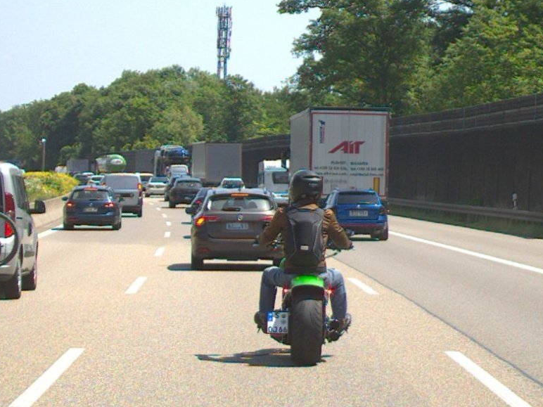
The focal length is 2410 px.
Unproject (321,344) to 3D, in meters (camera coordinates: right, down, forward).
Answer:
(0.40, 1.13, 19.46)

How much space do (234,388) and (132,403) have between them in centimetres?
164

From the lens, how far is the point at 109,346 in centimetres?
2297

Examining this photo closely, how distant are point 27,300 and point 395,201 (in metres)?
47.1

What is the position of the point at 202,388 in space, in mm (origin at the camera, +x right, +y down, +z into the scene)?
(-530, 1402, 18369)

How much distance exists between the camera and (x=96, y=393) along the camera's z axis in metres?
17.8

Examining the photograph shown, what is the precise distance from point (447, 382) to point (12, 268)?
11.9 meters

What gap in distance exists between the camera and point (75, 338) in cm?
2403

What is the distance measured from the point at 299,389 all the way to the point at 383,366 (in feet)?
7.13

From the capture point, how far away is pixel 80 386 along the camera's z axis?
60.5 feet

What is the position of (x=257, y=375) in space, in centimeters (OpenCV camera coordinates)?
(-12, 138, 1948)

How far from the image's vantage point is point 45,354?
21763 millimetres

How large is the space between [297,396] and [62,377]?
2286 millimetres

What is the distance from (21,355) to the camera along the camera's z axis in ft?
71.6

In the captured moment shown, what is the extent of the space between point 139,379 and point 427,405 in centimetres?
308

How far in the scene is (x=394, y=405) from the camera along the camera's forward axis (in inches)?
675

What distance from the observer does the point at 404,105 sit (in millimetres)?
77130

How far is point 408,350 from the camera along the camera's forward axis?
22967mm
